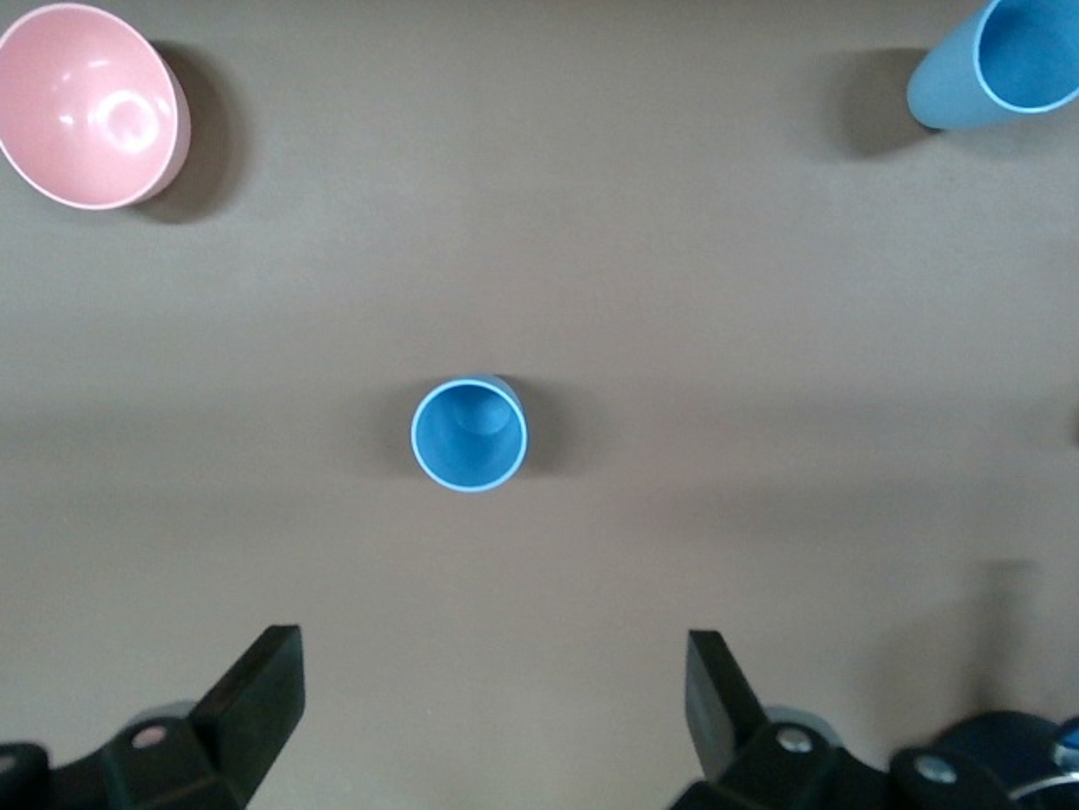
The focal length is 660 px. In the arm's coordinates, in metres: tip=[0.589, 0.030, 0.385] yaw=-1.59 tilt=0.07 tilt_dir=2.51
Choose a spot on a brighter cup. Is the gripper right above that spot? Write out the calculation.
Brighter cup: pixel (469, 432)
Spot straight below the gripper: (544, 399)
Error right in the image ≈ -0.063 m
Error up in the image ≈ -0.028 m
Image right, in the arm's axes = (cos(yaw), sin(yaw)) = (cos(-1.59), sin(-1.59)) = (-0.019, -1.000)
Image up, in the arm's axes = (-sin(yaw), cos(yaw)) = (1.000, -0.019)
Move = error right × image right + error up × image up = -0.063 × (-0.019, -1.000) + (-0.028) × (1.000, -0.019) = (-0.027, 0.064) m
Goal = tip + move = (0.589, 0.030) + (-0.027, 0.064) = (0.562, 0.094) m
Length of the move = √((-0.027)² + 0.064²) = 0.069 m
Lined up (within 0.02 m)? 0.069 ≥ 0.02, so no
